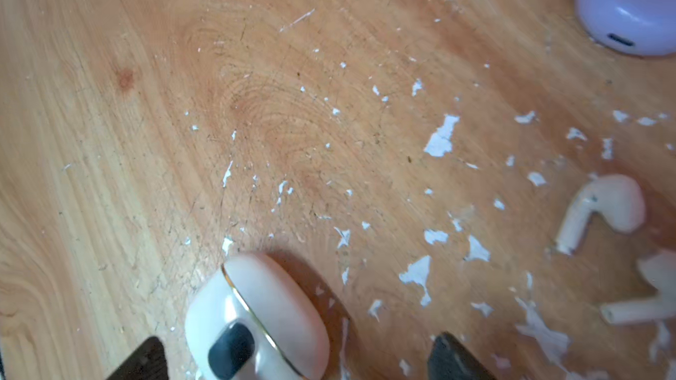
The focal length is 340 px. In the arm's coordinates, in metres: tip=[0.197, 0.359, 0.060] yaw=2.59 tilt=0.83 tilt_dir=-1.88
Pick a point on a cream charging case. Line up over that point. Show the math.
Cream charging case: at (256, 343)
Where the gripper would land: (315, 338)
Offset right in the image ≈ -0.020 m
Offset up in the image ≈ -0.002 m
Image right, in the arm's axes = (cos(yaw), sin(yaw)) = (cos(2.59), sin(2.59)) = (-0.852, 0.524)
Image up, in the arm's axes = (-sin(yaw), cos(yaw)) = (-0.524, -0.852)
Move = offset right × image right + offset up × image up = -0.020 × (-0.852, 0.524) + (-0.002) × (-0.524, -0.852) = (0.018, -0.009) m
New position = tip + move = (0.197, 0.359) + (0.018, -0.009) = (0.215, 0.350) m
Distance to move = √(0.018² + (-0.009)²) = 0.02012 m
Already lined up (within 0.02 m)? 0.02012 ≥ 0.02, so no
